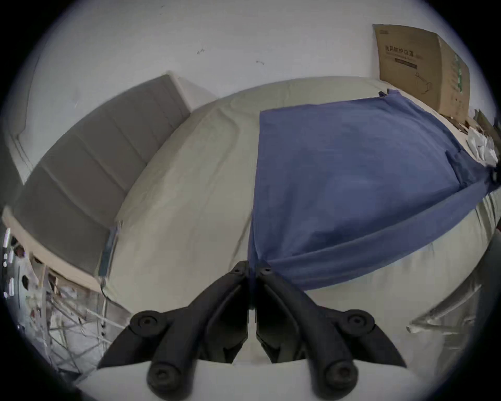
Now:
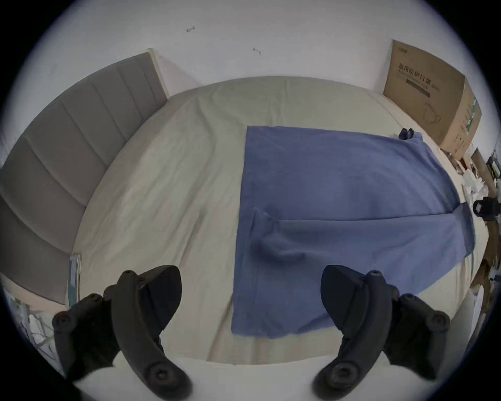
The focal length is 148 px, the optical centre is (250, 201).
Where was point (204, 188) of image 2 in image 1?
[233, 152]
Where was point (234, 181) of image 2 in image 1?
[255, 144]
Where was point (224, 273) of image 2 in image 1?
[251, 193]
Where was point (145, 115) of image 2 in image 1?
[174, 126]
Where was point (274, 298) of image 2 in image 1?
[291, 202]
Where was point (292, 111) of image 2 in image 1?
[294, 100]
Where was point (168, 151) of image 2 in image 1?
[202, 140]
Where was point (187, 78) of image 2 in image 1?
[205, 93]
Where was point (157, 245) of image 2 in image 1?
[197, 191]
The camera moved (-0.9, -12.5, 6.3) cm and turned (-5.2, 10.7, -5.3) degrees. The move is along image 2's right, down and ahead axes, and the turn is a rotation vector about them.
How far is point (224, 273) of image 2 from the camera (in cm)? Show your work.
Same point in image 1: (251, 193)
Lens distortion: too large to triangulate
Estimated depth ≈ 16.9 cm
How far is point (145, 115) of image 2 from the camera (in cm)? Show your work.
Same point in image 1: (174, 126)
Lens distortion: too large to triangulate
Estimated depth ≈ 51.8 cm
